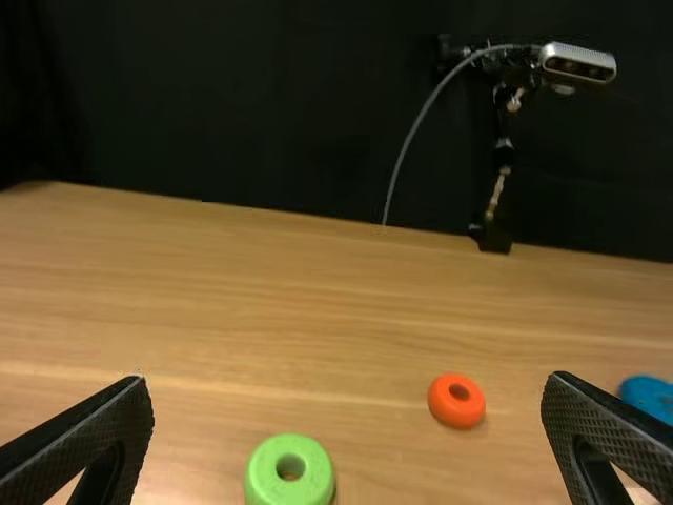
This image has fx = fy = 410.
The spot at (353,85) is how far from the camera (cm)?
63.4 centimeters
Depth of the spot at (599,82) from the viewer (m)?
0.460 meters
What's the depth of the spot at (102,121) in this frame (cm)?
64.2 centimeters
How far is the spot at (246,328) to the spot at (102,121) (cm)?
48.3 centimeters
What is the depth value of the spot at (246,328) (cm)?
36.9 centimeters
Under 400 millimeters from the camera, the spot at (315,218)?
no
